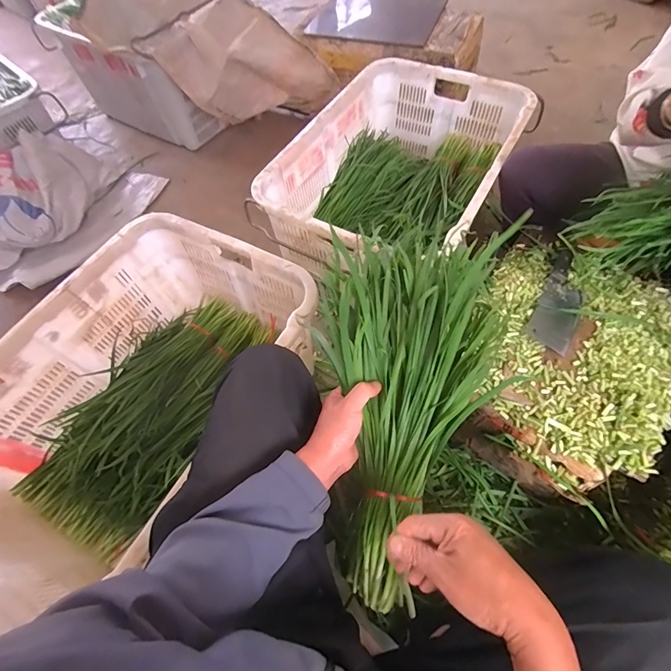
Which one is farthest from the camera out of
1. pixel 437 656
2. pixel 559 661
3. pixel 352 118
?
pixel 352 118

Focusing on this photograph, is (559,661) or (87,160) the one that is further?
(87,160)

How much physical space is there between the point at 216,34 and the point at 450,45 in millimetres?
829

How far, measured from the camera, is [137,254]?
839 mm

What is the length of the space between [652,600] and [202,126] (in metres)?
1.801

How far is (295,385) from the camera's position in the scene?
0.506 meters

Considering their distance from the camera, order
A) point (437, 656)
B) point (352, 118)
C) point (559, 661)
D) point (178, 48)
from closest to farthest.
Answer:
point (559, 661), point (437, 656), point (352, 118), point (178, 48)

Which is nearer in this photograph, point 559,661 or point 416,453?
point 559,661

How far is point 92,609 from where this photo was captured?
1.108ft

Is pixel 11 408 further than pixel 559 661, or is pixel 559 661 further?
pixel 11 408

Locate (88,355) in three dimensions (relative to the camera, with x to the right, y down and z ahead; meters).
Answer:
(-0.548, 0.044, 0.835)

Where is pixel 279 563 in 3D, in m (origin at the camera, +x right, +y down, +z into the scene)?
(-0.064, 0.260, 0.431)

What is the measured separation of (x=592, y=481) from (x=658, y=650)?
0.312 metres

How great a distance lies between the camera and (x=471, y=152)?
3.787ft

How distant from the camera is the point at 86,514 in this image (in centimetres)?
75.4

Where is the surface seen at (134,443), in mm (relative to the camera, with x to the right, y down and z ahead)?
(-406, 217, 760)

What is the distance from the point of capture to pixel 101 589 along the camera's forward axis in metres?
0.347

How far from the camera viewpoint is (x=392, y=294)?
52.7 cm

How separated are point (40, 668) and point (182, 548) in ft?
0.612

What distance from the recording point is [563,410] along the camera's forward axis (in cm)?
63.2

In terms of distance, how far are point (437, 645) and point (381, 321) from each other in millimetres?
395

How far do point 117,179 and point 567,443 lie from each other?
5.495 ft

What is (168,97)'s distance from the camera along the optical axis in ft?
4.635
